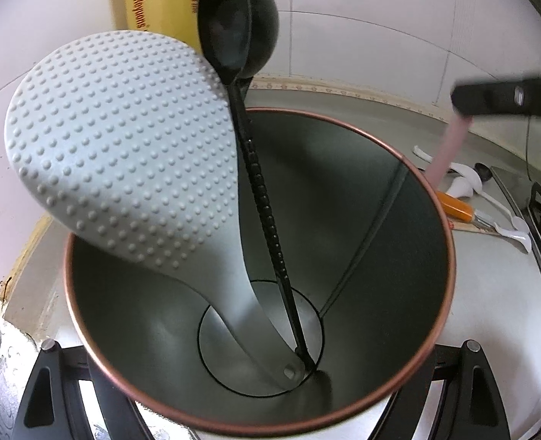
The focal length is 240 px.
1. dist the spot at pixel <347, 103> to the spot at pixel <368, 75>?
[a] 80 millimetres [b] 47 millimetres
[a] 80 millimetres
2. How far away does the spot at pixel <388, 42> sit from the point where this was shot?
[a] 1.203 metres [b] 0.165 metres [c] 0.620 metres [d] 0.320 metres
[d] 0.320 metres
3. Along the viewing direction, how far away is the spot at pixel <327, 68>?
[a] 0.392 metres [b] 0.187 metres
[a] 0.392 metres
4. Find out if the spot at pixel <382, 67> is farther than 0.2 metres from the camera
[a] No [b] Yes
[b] Yes
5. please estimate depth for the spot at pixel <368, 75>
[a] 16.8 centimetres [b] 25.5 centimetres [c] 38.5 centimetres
[c] 38.5 centimetres
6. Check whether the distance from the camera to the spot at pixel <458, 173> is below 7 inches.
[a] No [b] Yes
[a] No
